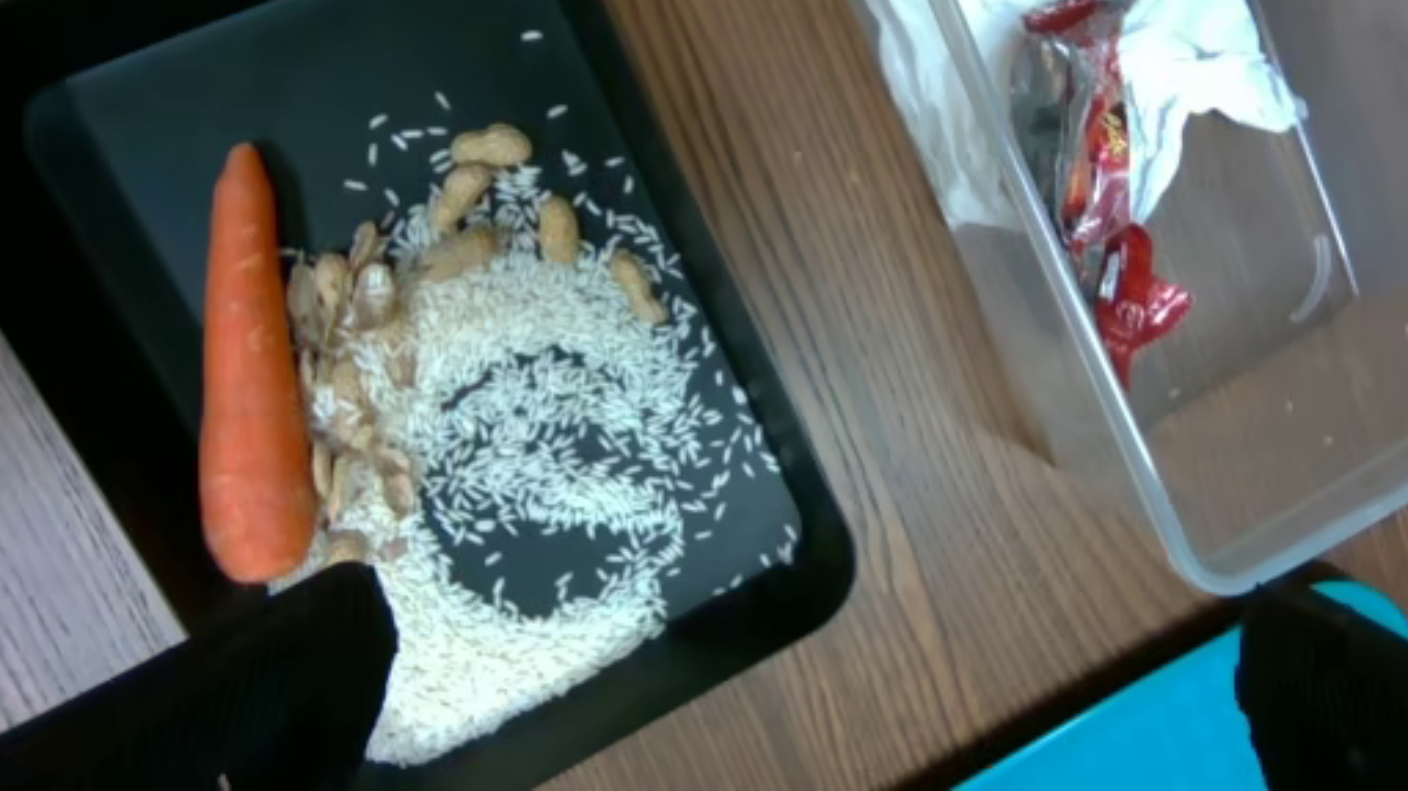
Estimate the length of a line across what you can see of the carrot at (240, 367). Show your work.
True size ~ 12.4 cm
Opposite edges: (218, 180), (267, 580)
Apparent size = sqrt((267 - 218)**2 + (580 - 180)**2) = 403 px
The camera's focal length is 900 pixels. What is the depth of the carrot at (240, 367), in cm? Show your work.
Distance = focal length * true size / apparent size = 900 * 12.4 / 403 = 27.7 cm
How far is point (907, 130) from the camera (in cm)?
33.7
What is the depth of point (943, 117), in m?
0.32
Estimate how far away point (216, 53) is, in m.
0.28
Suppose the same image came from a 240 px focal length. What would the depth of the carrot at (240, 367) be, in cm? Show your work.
Distance = focal length * true size / apparent size = 240 * 12.4 / 403 = 7.4 cm
